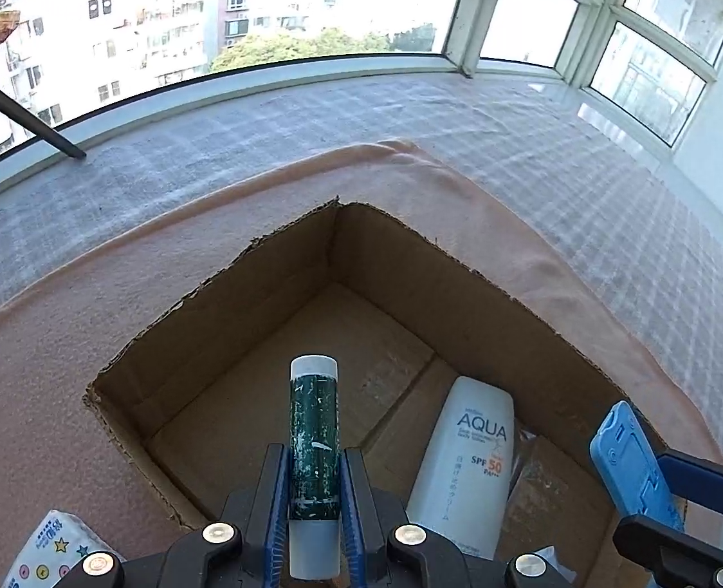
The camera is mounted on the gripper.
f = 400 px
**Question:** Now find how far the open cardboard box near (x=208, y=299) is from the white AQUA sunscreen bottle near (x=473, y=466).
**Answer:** Approximately 14.3 cm.

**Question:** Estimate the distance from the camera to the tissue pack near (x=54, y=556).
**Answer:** Approximately 9.9 cm.

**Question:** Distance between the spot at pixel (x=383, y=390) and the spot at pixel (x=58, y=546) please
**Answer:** Approximately 18.2 cm.

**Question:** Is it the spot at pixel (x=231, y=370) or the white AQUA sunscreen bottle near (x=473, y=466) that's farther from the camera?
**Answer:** The spot at pixel (x=231, y=370).

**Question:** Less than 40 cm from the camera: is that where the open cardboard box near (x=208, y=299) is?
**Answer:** Yes.

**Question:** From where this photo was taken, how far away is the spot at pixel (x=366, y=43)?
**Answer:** Approximately 57.4 cm.

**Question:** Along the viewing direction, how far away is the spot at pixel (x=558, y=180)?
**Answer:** Approximately 47.6 cm.

